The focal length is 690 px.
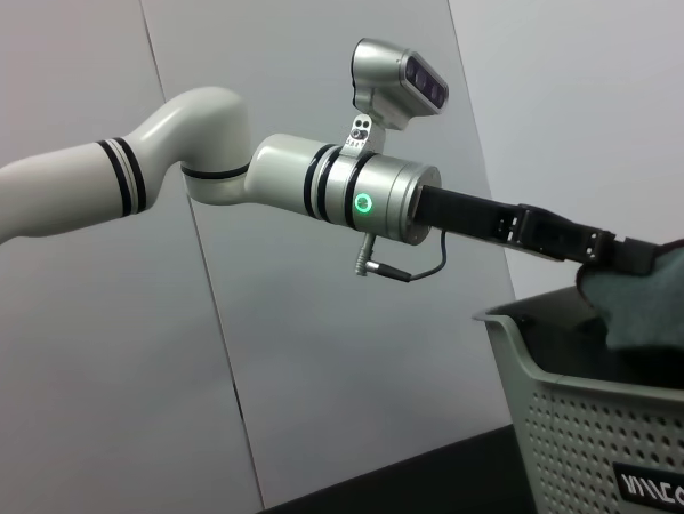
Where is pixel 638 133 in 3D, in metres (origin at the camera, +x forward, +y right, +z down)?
(0.656, 0.280, -0.117)

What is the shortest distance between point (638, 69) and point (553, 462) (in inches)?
15.11

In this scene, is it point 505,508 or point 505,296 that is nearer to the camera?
point 505,508

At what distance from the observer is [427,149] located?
0.870m

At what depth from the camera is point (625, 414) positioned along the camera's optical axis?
35.9 centimetres

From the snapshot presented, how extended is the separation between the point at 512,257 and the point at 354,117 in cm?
26.9

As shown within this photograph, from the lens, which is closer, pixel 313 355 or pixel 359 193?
pixel 359 193

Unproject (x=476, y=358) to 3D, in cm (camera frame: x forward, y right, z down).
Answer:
(86.3, 16.8, 12.6)

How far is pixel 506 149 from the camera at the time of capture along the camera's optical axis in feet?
2.787

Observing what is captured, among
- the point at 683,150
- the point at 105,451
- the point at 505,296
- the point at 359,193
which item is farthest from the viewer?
the point at 505,296

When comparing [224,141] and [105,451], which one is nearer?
[224,141]

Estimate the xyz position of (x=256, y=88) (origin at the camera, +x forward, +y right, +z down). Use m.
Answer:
(0.807, -0.100, -0.196)

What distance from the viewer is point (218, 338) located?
76.5 centimetres

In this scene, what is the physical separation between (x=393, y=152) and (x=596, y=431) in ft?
1.727

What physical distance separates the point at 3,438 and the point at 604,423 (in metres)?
0.575

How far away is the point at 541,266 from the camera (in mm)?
836

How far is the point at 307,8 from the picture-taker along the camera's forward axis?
834 millimetres

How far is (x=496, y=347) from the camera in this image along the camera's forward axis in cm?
47.7

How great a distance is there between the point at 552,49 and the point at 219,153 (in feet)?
1.329

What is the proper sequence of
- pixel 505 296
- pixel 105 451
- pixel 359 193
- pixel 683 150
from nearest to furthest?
pixel 359 193 < pixel 683 150 < pixel 105 451 < pixel 505 296

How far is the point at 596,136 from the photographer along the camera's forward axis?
0.704 m

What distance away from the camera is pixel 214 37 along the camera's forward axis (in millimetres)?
795

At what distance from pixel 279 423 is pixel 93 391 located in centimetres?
20.0
